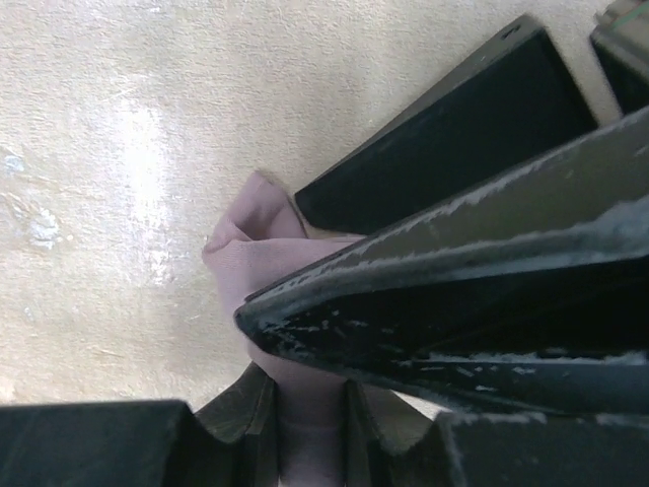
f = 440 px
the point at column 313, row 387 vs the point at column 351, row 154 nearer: the point at column 313, row 387
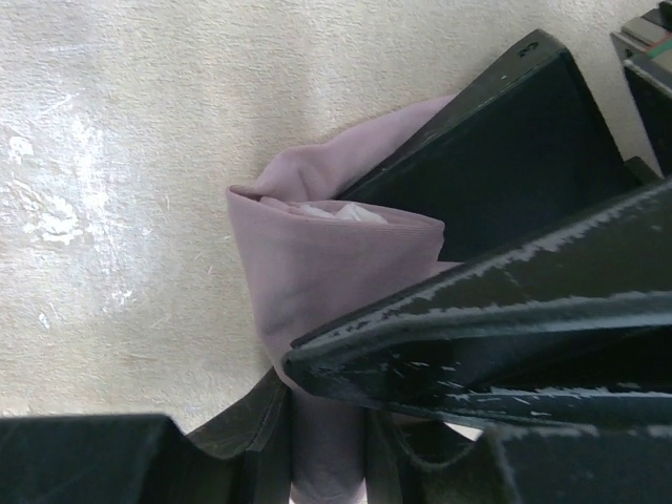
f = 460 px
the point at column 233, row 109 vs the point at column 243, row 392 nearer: the point at column 233, row 109
